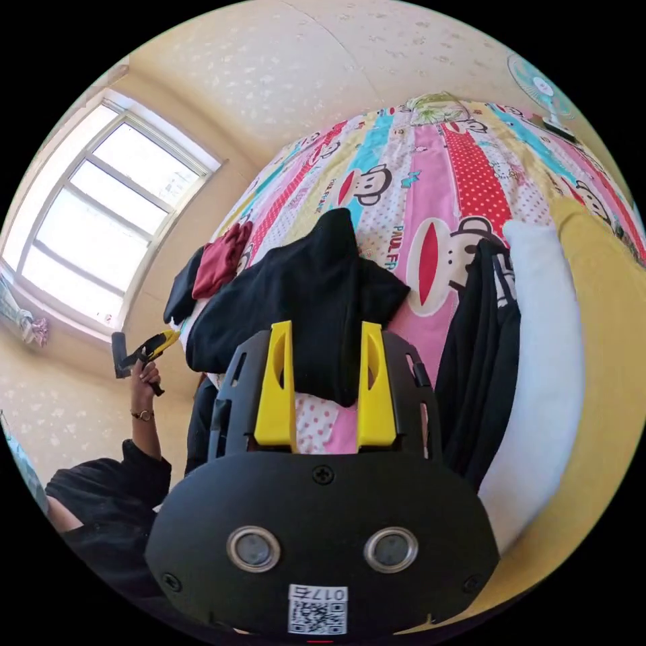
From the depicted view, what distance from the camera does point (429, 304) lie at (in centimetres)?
26.1

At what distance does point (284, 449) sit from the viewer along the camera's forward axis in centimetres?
5.9

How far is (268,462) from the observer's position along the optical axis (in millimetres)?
46

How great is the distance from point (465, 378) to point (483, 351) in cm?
4.0

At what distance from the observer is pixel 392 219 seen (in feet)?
1.187

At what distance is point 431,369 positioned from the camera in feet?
0.746

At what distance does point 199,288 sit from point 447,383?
86.2 cm

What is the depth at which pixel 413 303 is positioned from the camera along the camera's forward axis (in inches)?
10.84

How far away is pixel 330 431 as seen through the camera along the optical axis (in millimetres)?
271

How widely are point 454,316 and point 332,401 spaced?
224 mm

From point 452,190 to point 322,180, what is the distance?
0.477m

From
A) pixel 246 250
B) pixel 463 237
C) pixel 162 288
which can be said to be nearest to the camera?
pixel 463 237

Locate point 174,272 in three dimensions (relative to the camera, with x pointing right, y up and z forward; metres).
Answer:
(-1.308, 0.510, 1.297)

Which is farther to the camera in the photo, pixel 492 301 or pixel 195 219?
pixel 195 219

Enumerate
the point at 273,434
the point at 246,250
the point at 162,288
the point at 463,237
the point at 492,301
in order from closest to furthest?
1. the point at 273,434
2. the point at 492,301
3. the point at 463,237
4. the point at 246,250
5. the point at 162,288

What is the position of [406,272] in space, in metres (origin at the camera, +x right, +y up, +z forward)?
(0.142, 0.101, 0.303)

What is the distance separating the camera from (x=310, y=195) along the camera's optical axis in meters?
0.573

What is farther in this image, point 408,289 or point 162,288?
point 162,288

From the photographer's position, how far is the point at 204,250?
81.5cm

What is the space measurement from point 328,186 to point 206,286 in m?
0.606

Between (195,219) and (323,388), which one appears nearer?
(323,388)

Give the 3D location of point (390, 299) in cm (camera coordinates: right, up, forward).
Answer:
(10.4, 5.0, 28.3)

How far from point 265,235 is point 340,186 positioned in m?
0.315
